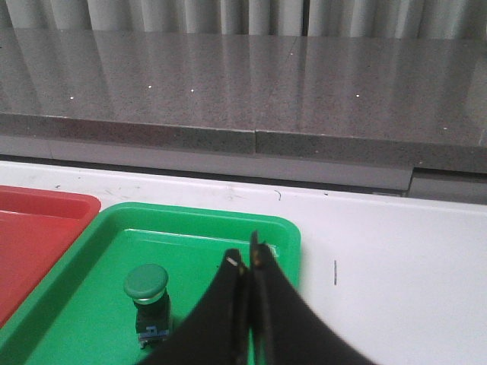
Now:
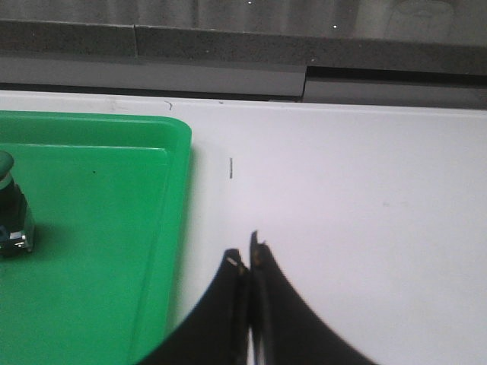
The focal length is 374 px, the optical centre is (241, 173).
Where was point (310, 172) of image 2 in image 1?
[415, 285]
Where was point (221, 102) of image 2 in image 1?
[325, 193]
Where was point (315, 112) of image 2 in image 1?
[421, 210]
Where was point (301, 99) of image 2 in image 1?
[407, 193]
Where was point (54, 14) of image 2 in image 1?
[191, 117]
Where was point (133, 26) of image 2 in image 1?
[254, 131]
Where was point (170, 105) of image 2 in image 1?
[279, 195]
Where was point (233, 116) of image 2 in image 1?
[337, 211]
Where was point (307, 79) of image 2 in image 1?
[413, 176]
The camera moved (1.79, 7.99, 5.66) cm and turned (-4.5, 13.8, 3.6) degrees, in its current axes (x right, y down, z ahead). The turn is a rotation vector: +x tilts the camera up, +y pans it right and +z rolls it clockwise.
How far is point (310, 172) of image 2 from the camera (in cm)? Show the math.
Match in image 1: (415, 285)
Lens distortion: small
With the camera's turn undone = (415, 285) rotated by (4.5, -13.8, -3.6) degrees = (318, 239)
Parallax in y = 239 − 172 = 67 px
Pixels from centre = 239 − 173 = 66 px
Depth = (focal length × move down − pixels from centre × move ahead) / parallax = (374 × 7.99 − 66 × 5.66) / 67 = (2988.26 − 373.56) / 67 = 2614.7 / 67 = 39.0 cm
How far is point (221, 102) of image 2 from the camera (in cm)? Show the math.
Match in image 1: (325, 193)
Lens distortion: small
With the camera's turn undone = (325, 193) rotated by (4.5, -13.8, -3.6) degrees = (234, 161)
Parallax in y = 161 − 102 = 59 px
Pixels from centre = 161 − 173 = -12 px
Depth = (focal length × move down − pixels from centre × move ahead) / parallax = (374 × 7.99 − (-12) × 5.66) / 59 = (2988.26 − (-67.92)) / 59 = 3056.18 / 59 = 51.8 cm
